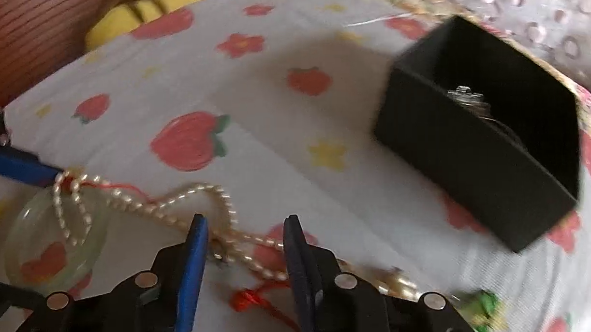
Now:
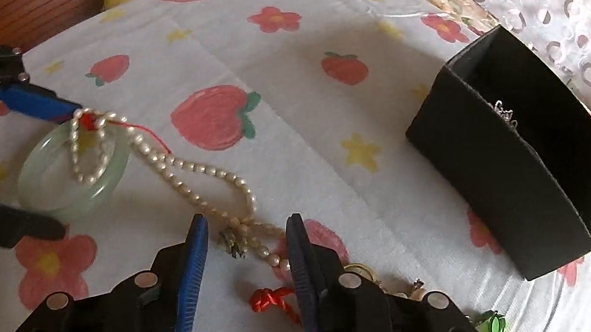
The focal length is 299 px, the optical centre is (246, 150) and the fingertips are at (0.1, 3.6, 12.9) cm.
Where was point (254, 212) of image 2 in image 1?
[233, 222]
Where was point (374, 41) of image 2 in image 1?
[336, 51]
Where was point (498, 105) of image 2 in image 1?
[461, 90]
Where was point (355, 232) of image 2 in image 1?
[329, 229]
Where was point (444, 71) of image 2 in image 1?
[395, 67]
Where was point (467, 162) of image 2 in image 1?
[433, 149]
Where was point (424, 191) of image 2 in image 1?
[395, 182]
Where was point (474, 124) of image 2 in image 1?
[434, 113]
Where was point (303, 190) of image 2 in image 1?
[275, 197]
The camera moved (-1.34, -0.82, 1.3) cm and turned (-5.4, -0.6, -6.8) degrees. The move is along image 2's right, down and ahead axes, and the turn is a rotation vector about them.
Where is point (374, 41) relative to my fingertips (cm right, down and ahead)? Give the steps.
In image 1: (336, 51)
Lens distortion: too large to triangulate
Estimated depth ~ 22.0 cm
Right of the camera ~ 10.6 cm
Down from the camera ~ -9.1 cm
From the fingertips = (right, down, depth) - fingertips = (10.6, -9.1, 22.0) - (0.1, 3.6, 12.9) = (10.5, -12.7, 9.1) cm
If I closed now, would that point be between the fingertips? no
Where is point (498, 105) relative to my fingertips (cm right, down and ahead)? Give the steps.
In image 1: (461, 90)
Lens distortion: too large to triangulate
Estimated depth ~ 15.3 cm
Right of the camera ~ 18.0 cm
Down from the camera ~ -3.2 cm
From the fingertips = (right, down, depth) - fingertips = (18.0, -3.2, 15.3) - (0.1, 3.6, 12.9) = (17.9, -6.8, 2.4) cm
If I closed now, would that point be between the fingertips? no
